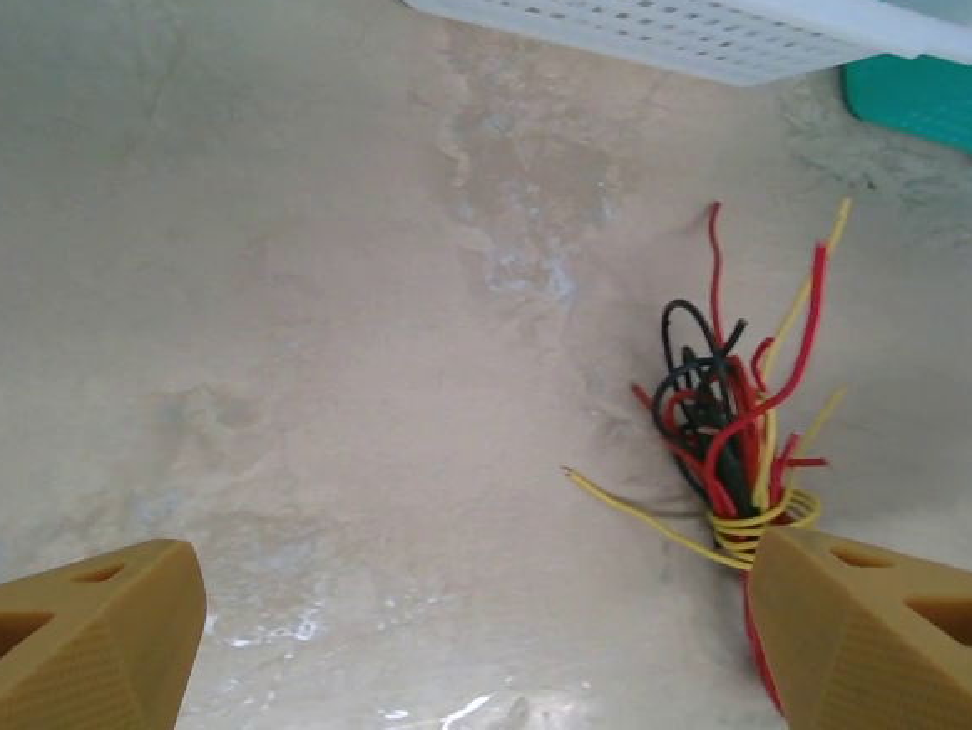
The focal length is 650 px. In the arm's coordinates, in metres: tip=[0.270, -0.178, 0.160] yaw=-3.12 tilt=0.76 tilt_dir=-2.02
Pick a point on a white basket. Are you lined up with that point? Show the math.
White basket: at (741, 5)
Where the gripper would land if lowered vertically: (300, 502)
Error right in the image ≈ 0.109 m
Error up in the image ≈ 0.155 m
Image right, in the arm's axes = (cos(yaw), sin(yaw)) = (cos(-3.12), sin(-3.12)) = (-1.000, -0.022)
Image up, in the arm's axes = (-sin(yaw), cos(yaw)) = (0.022, -1.000)
Move = error right × image right + error up × image up = 0.109 × (-1.000, -0.022) + 0.155 × (0.022, -1.000) = (-0.106, -0.157) m
Target = tip + move = (0.270, -0.178) + (-0.106, -0.157) = (0.164, -0.335) m
Distance to move = √((-0.106)² + (-0.157)²) = 0.189 m
Lined up (within 0.02 m)? 0.189 ≥ 0.02, so no
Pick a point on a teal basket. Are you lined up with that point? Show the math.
Teal basket: at (937, 101)
Where the gripper would land if lowered vertically: (300, 502)
Error right in the image ≈ 0.291 m
Error up in the image ≈ 0.191 m
Image right, in the arm's axes = (cos(yaw), sin(yaw)) = (cos(-3.12), sin(-3.12)) = (-1.000, -0.022)
Image up, in the arm's axes = (-sin(yaw), cos(yaw)) = (0.022, -1.000)
Move = error right × image right + error up × image up = 0.291 × (-1.000, -0.022) + 0.191 × (0.022, -1.000) = (-0.287, -0.197) m
Target = tip + move = (0.270, -0.178) + (-0.287, -0.197) = (-0.017, -0.375) m
Distance to move = √((-0.287)² + (-0.197)²) = 0.348 m
Lined up (within 0.02 m)? 0.348 ≥ 0.02, so no
